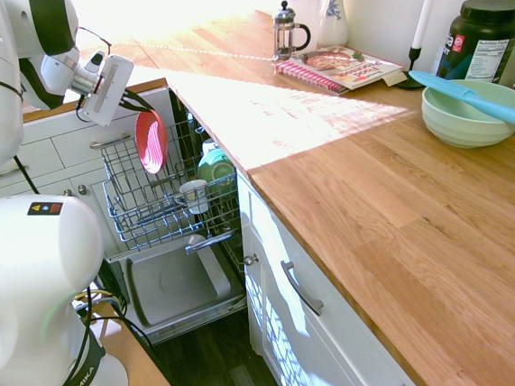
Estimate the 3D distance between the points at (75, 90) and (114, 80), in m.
0.107
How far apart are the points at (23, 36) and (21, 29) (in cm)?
1.0
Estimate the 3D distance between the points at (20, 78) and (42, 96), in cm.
8.3
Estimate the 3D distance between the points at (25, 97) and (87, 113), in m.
0.178
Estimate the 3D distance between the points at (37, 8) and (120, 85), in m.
0.545
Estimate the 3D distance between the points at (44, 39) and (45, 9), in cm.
3.8
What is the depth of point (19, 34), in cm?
44.8
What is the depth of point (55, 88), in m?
0.812
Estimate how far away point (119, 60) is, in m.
0.961
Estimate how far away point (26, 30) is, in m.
0.446
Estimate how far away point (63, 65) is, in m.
0.814
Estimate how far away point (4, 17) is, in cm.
43.0
